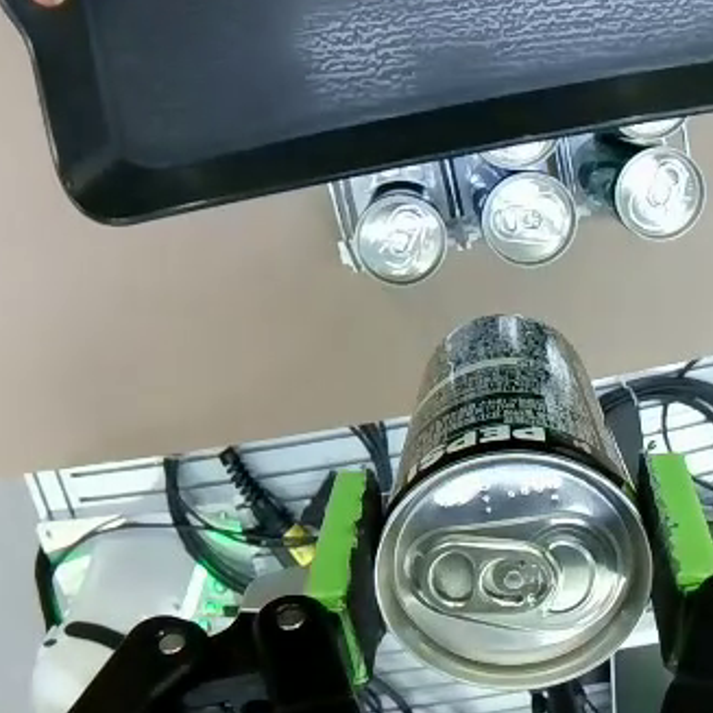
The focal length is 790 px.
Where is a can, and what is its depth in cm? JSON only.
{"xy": [526, 210], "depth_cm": 42.1}
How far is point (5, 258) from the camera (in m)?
0.56
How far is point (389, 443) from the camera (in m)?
0.75
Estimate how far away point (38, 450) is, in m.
0.60
